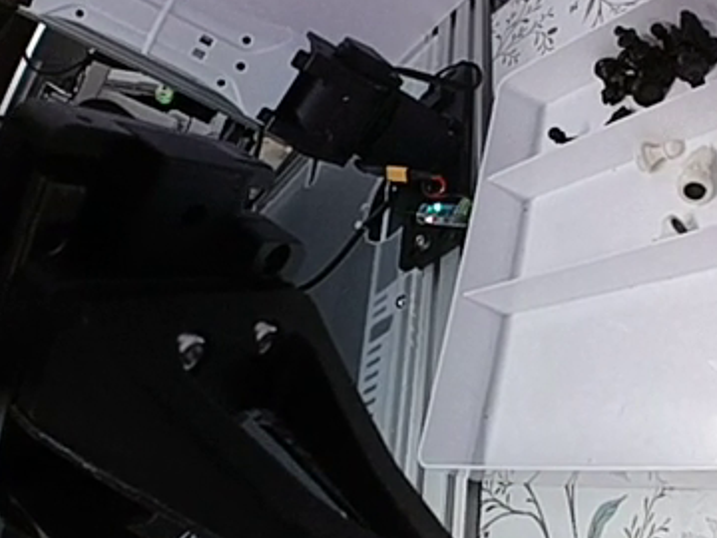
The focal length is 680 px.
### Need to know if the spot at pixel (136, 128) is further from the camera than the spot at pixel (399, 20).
No.

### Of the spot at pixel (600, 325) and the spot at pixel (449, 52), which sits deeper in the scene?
The spot at pixel (449, 52).

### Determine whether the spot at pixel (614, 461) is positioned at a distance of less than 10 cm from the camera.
No.

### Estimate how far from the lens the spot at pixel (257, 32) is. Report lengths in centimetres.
About 42.9 cm.

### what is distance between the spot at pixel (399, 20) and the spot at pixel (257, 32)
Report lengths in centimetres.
About 29.4 cm.

